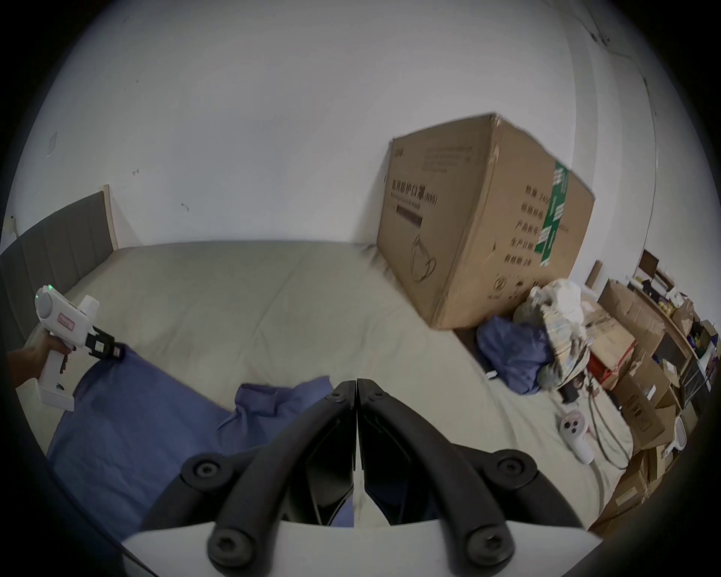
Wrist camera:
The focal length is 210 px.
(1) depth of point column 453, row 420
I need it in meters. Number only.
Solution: 0.28
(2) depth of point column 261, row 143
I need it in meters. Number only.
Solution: 0.67
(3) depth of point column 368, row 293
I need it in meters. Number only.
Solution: 0.59
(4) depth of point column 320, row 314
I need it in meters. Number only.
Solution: 0.48
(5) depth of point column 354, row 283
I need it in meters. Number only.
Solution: 0.63
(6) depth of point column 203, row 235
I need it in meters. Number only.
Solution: 0.81
